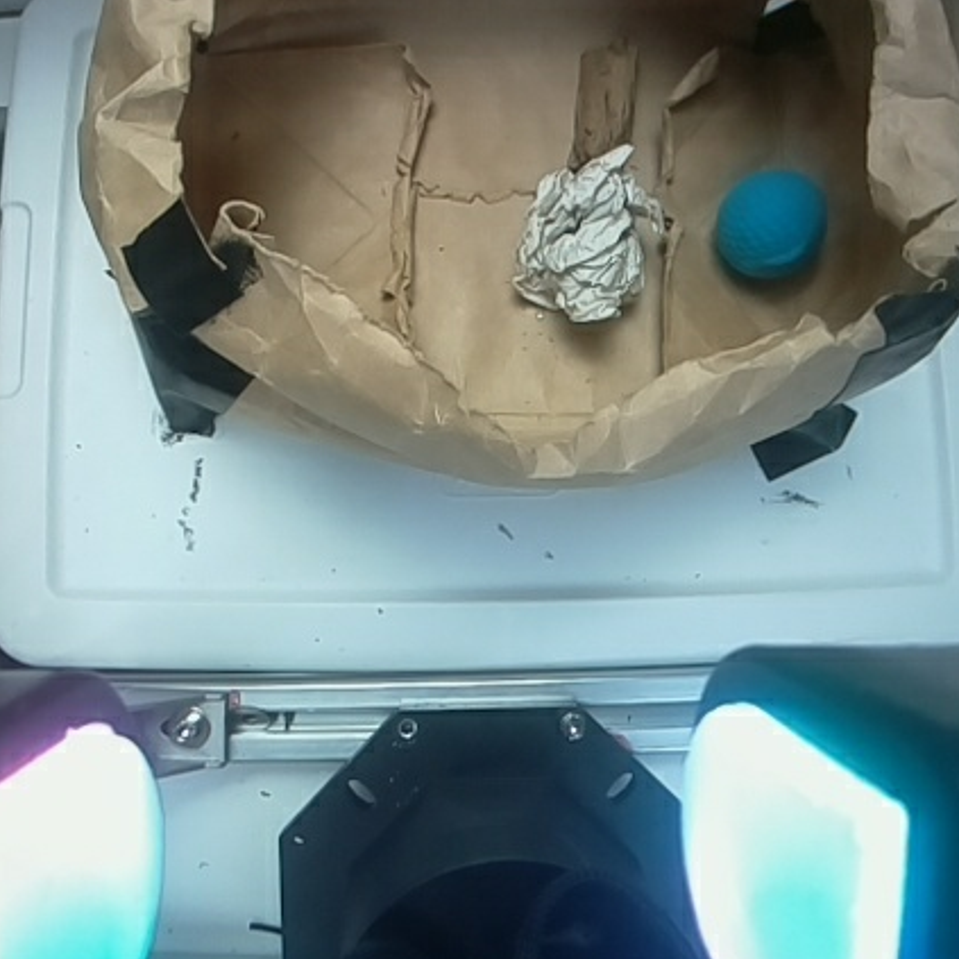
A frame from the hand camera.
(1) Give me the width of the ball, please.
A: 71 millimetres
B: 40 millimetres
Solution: B: 40 millimetres
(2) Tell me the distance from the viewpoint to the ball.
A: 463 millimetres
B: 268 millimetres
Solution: B: 268 millimetres
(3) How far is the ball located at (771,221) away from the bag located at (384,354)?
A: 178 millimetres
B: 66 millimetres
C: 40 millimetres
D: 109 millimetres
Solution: A: 178 millimetres
